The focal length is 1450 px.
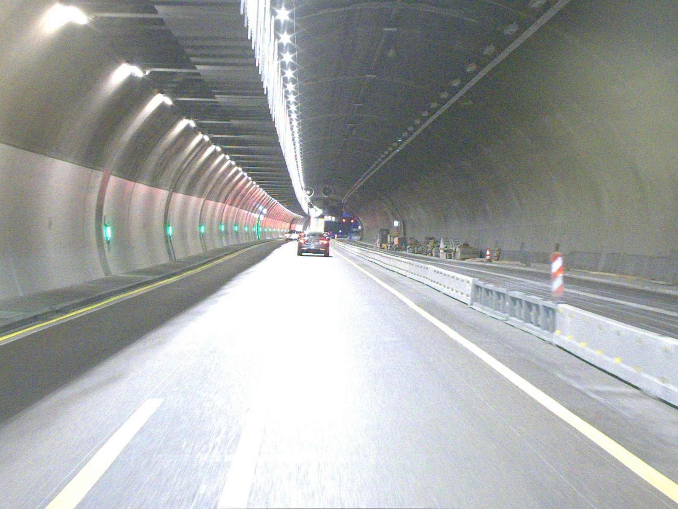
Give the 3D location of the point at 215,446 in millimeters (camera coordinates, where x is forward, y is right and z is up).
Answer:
(10030, -853, -1313)

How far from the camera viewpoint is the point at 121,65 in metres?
32.8

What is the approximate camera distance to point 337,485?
863cm

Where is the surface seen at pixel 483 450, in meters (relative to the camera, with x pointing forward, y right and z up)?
(10.04, 1.00, -1.34)

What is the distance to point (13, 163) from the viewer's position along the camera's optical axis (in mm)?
28063

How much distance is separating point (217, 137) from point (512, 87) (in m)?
13.6

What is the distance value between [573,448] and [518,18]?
3185cm

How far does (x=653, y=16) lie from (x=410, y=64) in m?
24.1

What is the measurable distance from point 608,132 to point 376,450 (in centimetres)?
3931

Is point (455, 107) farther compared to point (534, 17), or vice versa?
point (455, 107)

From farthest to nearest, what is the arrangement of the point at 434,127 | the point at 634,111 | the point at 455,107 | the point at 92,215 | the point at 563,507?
the point at 434,127 > the point at 455,107 > the point at 634,111 > the point at 92,215 > the point at 563,507

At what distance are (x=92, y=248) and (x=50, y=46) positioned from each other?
12722mm

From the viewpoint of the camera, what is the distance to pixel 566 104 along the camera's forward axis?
49693mm

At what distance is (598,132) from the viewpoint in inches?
1942

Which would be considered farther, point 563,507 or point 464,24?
point 464,24

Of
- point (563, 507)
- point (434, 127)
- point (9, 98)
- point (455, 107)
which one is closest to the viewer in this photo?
point (563, 507)

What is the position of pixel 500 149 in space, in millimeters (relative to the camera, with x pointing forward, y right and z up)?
(70978, 7880, 5075)

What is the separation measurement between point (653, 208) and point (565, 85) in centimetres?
484

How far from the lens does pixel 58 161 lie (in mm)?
32420

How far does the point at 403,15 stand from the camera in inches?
1728

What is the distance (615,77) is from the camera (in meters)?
41.2

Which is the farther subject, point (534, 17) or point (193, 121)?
point (193, 121)

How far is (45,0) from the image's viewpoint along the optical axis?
23532 mm
